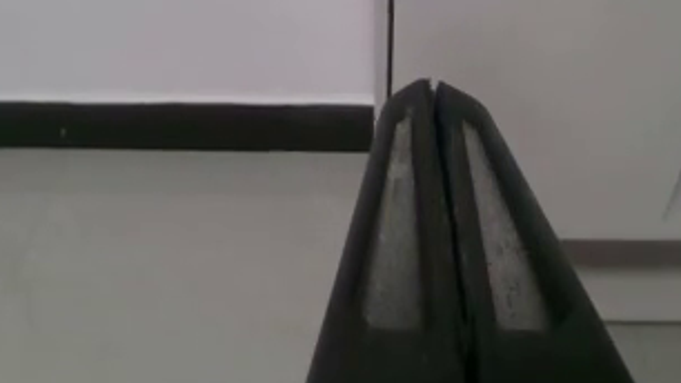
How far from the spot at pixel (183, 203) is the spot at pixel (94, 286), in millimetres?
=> approx 143 millimeters
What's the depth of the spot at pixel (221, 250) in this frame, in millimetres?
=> It's about 858 millimeters away.
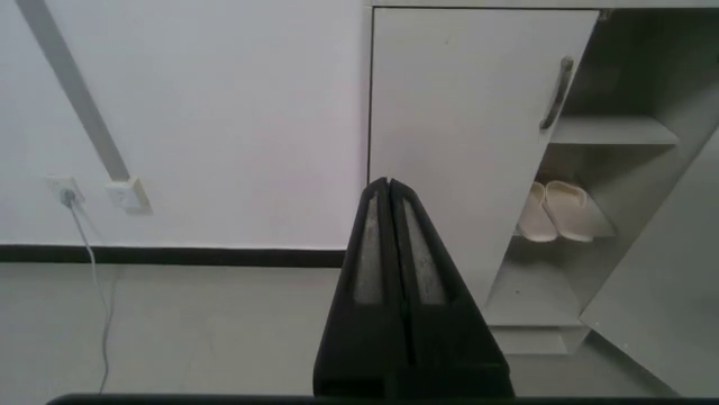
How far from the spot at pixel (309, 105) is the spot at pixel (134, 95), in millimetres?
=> approx 367 millimeters
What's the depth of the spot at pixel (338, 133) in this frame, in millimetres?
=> It's about 820 millimeters away.
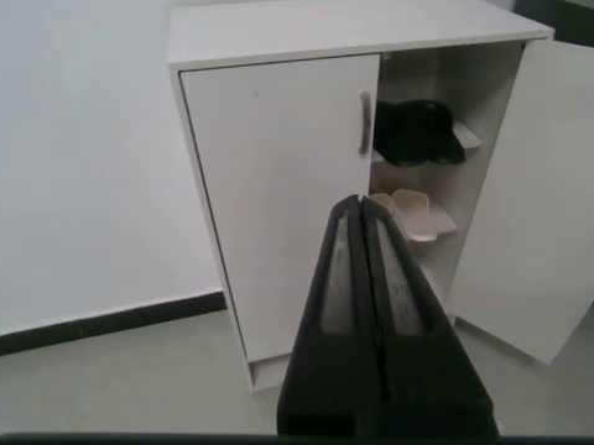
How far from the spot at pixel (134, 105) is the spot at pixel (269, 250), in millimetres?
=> approx 376 millimeters
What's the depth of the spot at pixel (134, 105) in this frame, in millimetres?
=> It's about 770 millimeters away.
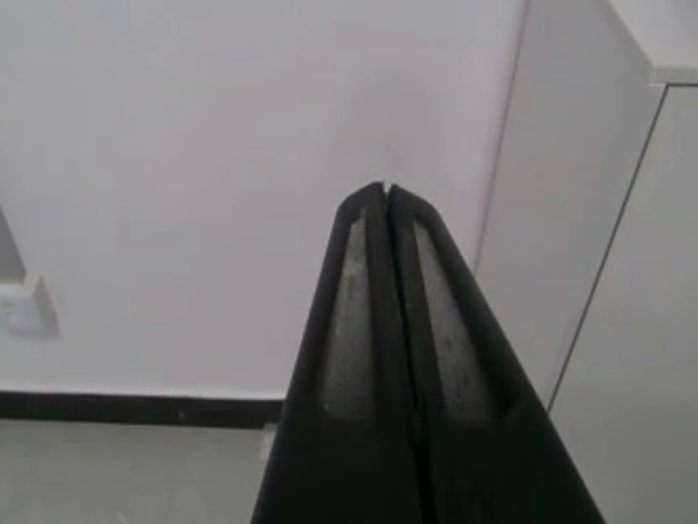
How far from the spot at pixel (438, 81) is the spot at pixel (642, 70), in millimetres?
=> approx 322 millimeters
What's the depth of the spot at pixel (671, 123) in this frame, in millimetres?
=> It's about 369 millimeters away.
